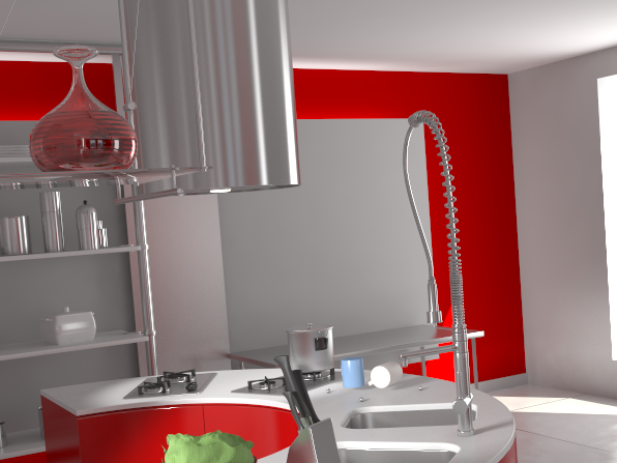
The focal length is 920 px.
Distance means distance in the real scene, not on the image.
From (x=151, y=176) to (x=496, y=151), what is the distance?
19.4ft

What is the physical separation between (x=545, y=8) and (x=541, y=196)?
8.01 feet

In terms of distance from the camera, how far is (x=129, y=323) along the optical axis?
576 cm

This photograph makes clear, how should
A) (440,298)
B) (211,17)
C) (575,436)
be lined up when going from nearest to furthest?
(211,17) → (575,436) → (440,298)

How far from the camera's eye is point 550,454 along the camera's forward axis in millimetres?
5398

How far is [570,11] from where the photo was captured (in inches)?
207

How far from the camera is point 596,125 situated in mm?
6736

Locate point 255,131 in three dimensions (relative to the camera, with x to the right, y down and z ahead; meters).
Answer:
(-0.19, -0.37, 3.41)

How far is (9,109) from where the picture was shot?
5769mm

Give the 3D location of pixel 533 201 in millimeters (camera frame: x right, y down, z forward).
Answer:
(1839, -247, 7404)

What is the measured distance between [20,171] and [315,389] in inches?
112

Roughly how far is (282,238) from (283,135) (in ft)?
9.13

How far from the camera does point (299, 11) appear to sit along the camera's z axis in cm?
489

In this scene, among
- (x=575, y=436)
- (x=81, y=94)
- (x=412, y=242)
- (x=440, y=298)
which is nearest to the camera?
(x=81, y=94)

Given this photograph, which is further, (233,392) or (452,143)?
(452,143)

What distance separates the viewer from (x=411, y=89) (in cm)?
714

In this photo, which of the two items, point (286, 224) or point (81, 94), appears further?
point (286, 224)

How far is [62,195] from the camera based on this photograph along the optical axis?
5.60 meters

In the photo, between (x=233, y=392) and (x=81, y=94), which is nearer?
(x=81, y=94)

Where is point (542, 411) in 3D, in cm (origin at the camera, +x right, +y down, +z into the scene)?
(170, 131, 653)

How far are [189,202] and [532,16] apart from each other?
2382 mm

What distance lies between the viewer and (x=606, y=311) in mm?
6761

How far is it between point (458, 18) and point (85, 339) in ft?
9.13
